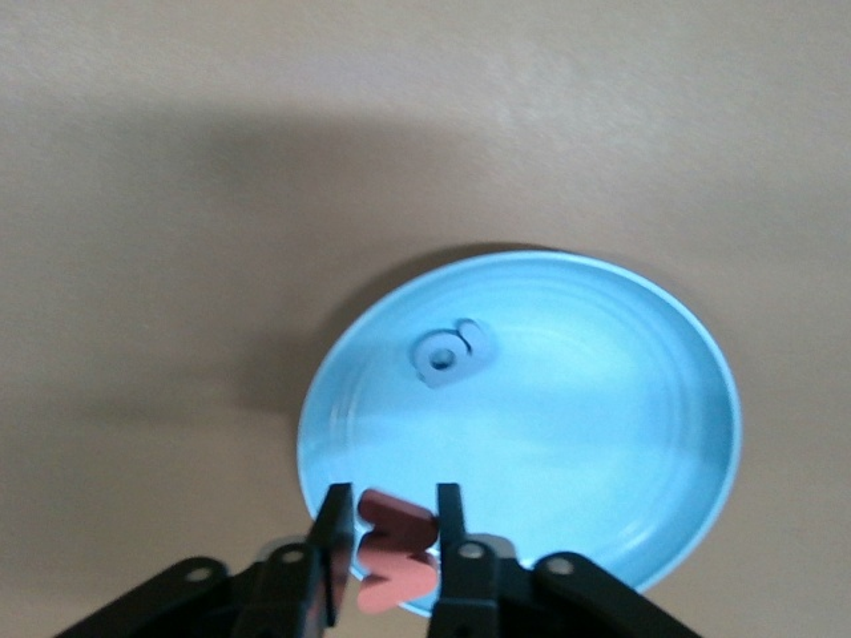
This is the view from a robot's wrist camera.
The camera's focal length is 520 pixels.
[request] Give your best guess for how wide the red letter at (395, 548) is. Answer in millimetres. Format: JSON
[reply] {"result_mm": 20}
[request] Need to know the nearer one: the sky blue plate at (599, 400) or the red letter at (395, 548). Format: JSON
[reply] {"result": "red letter"}
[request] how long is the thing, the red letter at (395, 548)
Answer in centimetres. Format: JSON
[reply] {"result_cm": 3}
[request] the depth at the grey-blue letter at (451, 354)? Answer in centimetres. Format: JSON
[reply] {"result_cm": 23}
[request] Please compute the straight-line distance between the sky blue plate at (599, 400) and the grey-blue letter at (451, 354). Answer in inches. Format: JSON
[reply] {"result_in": 3}
